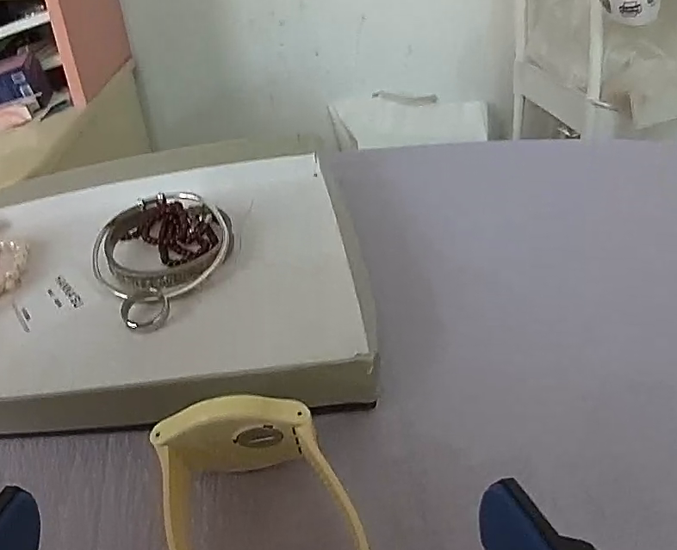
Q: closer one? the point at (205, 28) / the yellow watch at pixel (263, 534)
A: the yellow watch at pixel (263, 534)
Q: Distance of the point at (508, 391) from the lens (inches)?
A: 7.4 inches
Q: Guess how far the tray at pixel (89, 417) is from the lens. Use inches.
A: 6.6 inches
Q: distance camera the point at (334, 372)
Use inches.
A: 6.5 inches
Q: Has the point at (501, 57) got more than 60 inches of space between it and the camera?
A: no
